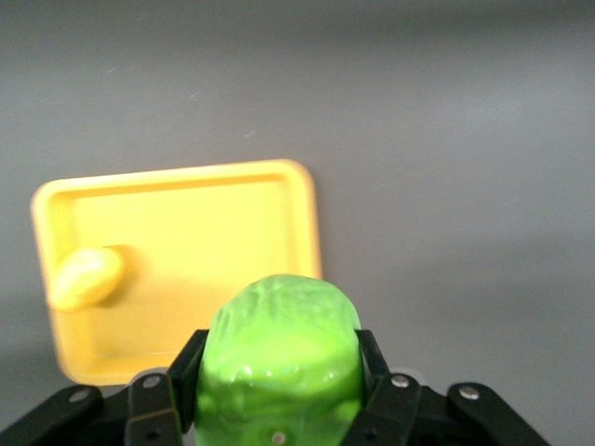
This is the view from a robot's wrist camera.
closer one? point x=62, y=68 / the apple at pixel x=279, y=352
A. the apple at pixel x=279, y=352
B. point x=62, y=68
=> A. the apple at pixel x=279, y=352
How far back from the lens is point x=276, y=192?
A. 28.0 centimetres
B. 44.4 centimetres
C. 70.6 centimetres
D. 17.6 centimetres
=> B. 44.4 centimetres
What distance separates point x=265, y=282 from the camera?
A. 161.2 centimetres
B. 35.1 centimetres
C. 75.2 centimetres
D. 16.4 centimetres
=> D. 16.4 centimetres
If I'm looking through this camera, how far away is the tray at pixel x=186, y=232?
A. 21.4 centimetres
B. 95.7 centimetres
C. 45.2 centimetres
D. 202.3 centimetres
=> C. 45.2 centimetres
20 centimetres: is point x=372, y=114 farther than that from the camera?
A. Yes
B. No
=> A. Yes
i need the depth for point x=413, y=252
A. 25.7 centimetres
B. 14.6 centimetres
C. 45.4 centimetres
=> C. 45.4 centimetres
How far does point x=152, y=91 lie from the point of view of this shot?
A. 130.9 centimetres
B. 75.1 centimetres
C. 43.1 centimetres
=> C. 43.1 centimetres
